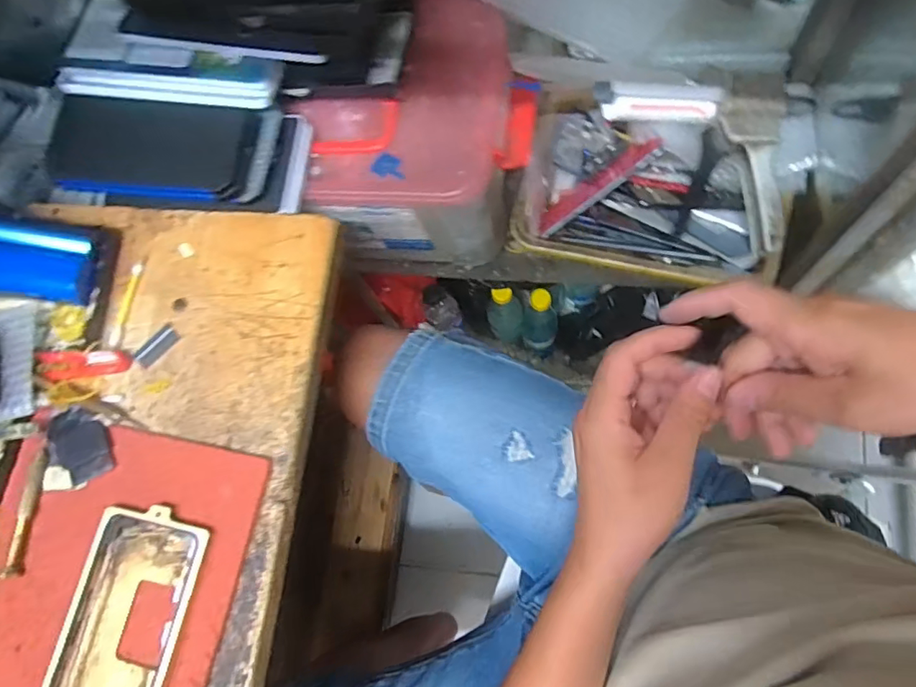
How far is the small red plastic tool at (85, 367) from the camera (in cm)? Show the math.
Edge pixels: (36, 368), (133, 362)
Actual size across the line of sight: about 7.6 cm
Size in the image = sqrt((133 - 36)^2 + (368 - 362)^2) = 97 px
Focal length: about 530 px
Depth = focal length * actual size / size in the image = 530 * 7.6 / 97 = 41.5 cm
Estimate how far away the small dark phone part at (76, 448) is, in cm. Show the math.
Edge pixels: (79, 408), (79, 488)
Actual size across the line of sight: about 6.1 cm
Size in the image = 488 - 408 = 80 px
Depth = focal length * actual size / size in the image = 530 * 6.1 / 80 = 40.4 cm
